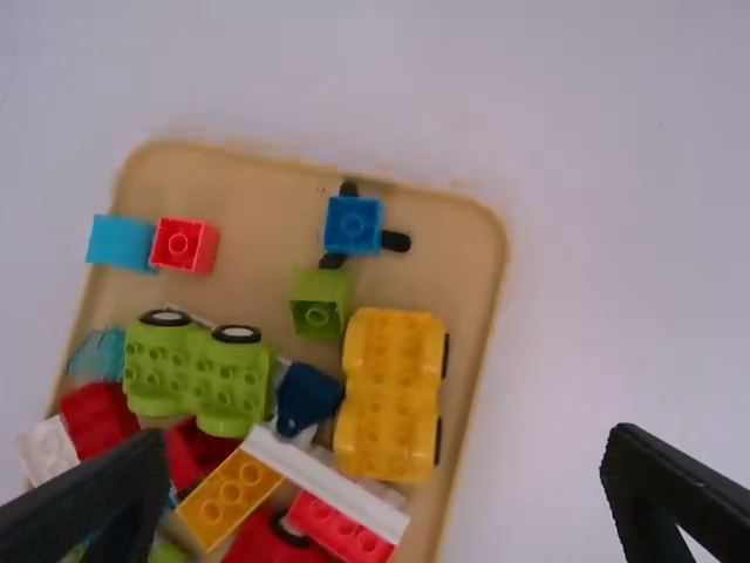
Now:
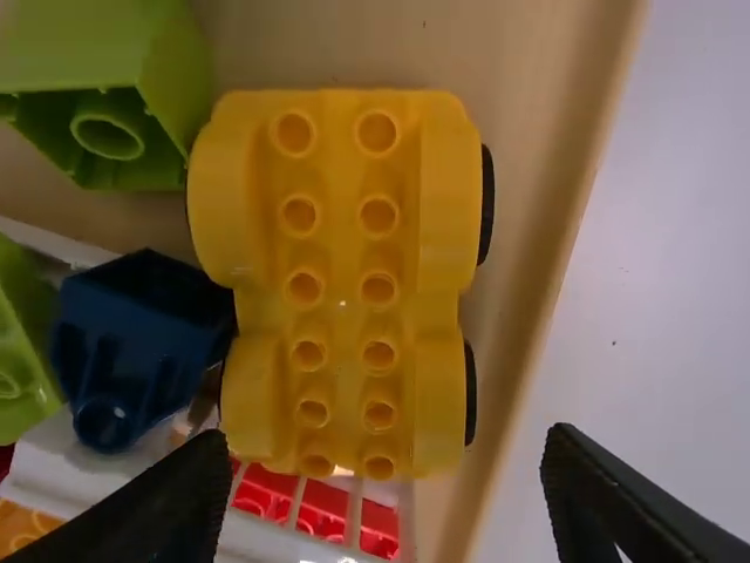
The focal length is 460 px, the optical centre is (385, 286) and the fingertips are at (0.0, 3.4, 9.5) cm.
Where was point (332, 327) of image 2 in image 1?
[385, 397]
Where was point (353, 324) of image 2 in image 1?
[394, 396]
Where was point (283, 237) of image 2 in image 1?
[371, 358]
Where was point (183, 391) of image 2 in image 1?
[319, 417]
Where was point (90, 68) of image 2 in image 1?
[323, 295]
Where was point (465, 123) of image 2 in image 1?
[440, 324]
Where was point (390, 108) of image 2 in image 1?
[416, 317]
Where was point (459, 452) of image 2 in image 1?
[429, 466]
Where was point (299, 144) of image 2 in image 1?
[383, 327]
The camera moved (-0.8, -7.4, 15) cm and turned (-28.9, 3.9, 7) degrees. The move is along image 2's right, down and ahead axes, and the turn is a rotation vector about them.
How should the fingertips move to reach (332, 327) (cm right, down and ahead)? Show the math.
Match in image 1: (385, 397)
Lens distortion: small
With the camera's turn undone = (385, 397) rotated by (28.9, -3.9, -7) degrees = (352, 162)
Parallax in y = 162 - 327 = -165 px
Pixels from centre = 162 - 286 = -124 px
Depth = (focal length * move down - pixels from centre * move ahead) / parallax = (460 * (-7.4) - (-124) * 15) / (-165) = (-3404 - (-1860)) / (-165) = -1544 / (-165) = 9.4 cm
Right of the camera = (x - centre x) * depth / focal length = (332 - 385) * 9.4 / 460 = -1.1 cm
Down from the camera = (y - centre y) * depth / focal length = (327 - 286) * 9.4 / 460 = 0.8 cm
Offset = (right, down, depth) - fingertips = (-1.1, 0.8, 9.4) - (0.0, 3.4, 9.5) = (-1.1, -2.6, -0.1) cm
If I closed now, would that point be between the fingertips? no
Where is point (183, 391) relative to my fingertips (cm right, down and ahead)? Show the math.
Match in image 1: (319, 417)
Lens distortion: small
With the camera's turn undone = (319, 417) rotated by (28.9, -3.9, -7) degrees = (290, 190)
Parallax in y = 190 - 391 = -201 px
Pixels from centre = 190 - 286 = -96 px
Depth = (focal length * move down - pixels from centre * move ahead) / parallax = (460 * (-7.4) - (-96) * 15) / (-201) = (-3404 - (-1440)) / (-201) = -1964 / (-201) = 9.8 cm
Right of the camera = (x - centre x) * depth / focal length = (183 - 385) * 9.8 / 460 = -4.3 cm
Down from the camera = (y - centre y) * depth / focal length = (391 - 286) * 9.8 / 460 = 2.2 cm
Offset = (right, down, depth) - fingertips = (-4.3, 2.2, 9.8) - (0.0, 3.4, 9.5) = (-4.3, -1.2, 0.3) cm
If I closed now, would that point be between the fingertips? maybe
